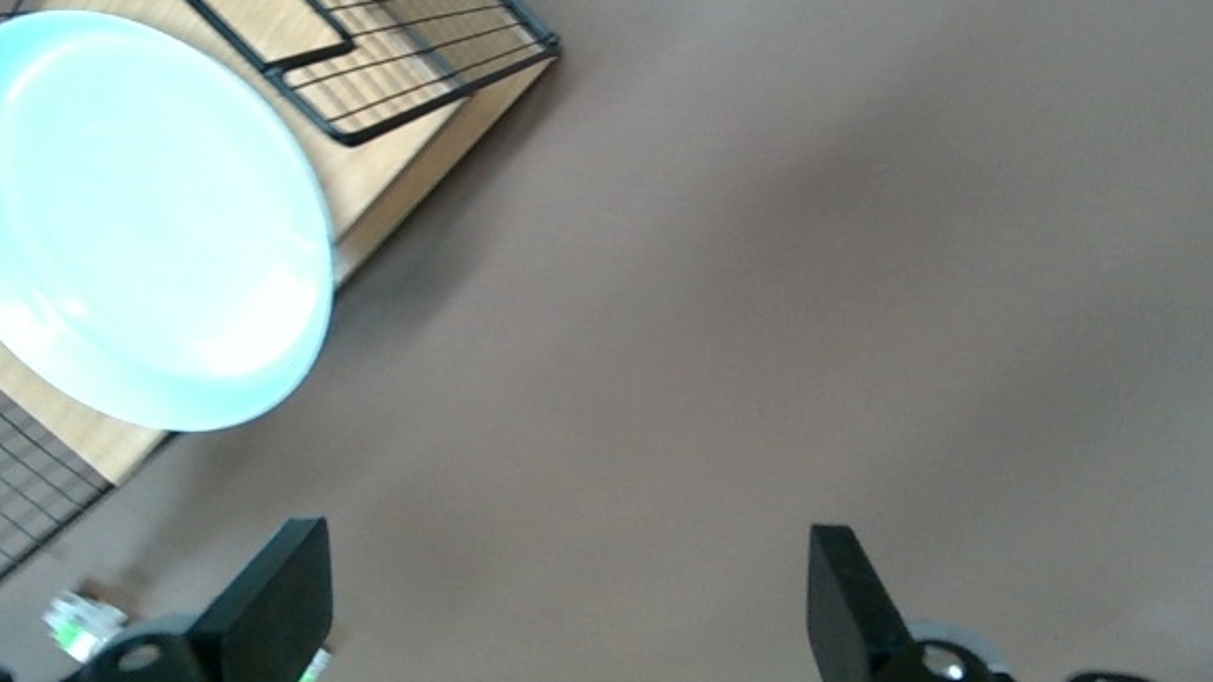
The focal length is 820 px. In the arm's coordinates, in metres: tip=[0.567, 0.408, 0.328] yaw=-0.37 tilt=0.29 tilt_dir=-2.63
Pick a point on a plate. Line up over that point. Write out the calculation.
Plate: pixel (142, 230)
Going straight down, the gripper lands at: (713, 160)
Gap right in the image ≈ -0.236 m
Gap up in the image ≈ 0.000 m
Image right, in the arm's axes = (cos(yaw), sin(yaw)) = (cos(-0.37), sin(-0.37)) = (0.932, -0.362)
Image up, in the arm's axes = (-sin(yaw), cos(yaw)) = (0.362, 0.932)
Move = gap right · image right + gap up · image up = -0.236 · (0.932, -0.362) + 0.000 · (0.362, 0.932) = (-0.220, 0.085) m
Target = tip + move = (0.567, 0.408) + (-0.220, 0.085) = (0.347, 0.493) m
Length of the move = √((-0.220)² + 0.085²) = 0.236 m
Lined up to begin with (within 0.02 m)? 0.236 ≥ 0.02, so no
